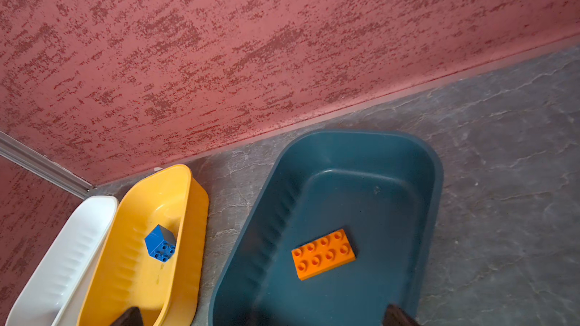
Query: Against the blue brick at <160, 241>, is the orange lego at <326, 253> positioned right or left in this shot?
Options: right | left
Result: right
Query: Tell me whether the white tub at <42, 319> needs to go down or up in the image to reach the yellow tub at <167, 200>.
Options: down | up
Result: up
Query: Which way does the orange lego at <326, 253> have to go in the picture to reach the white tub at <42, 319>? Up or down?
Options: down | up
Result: down
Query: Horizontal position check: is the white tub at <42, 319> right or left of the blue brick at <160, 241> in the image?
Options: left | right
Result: left
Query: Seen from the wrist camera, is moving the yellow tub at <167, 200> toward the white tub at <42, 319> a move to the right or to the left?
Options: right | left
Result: left
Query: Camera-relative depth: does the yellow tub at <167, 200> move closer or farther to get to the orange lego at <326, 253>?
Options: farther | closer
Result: closer
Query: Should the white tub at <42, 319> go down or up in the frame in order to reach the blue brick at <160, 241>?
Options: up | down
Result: up
